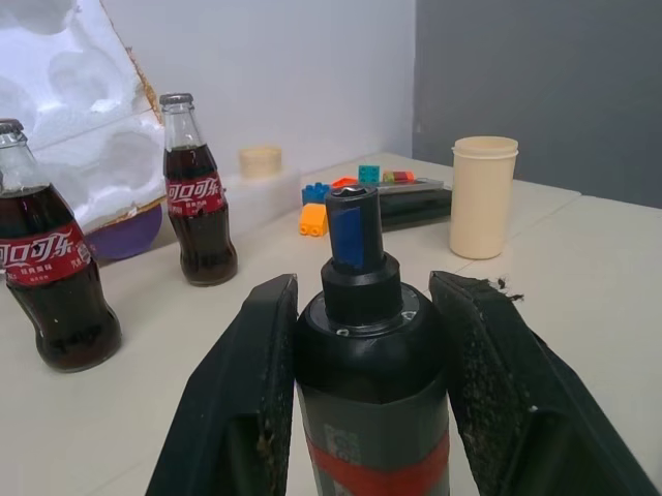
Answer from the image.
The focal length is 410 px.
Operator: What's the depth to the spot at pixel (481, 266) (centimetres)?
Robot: 42.1 centimetres
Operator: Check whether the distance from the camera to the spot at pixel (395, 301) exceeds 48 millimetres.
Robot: yep
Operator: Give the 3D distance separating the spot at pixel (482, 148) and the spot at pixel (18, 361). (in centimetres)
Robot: 44.4 centimetres
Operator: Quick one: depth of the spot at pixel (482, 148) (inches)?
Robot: 15.2 inches
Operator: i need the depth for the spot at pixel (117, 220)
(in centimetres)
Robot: 44.2 centimetres
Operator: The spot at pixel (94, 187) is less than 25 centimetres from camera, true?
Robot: nope
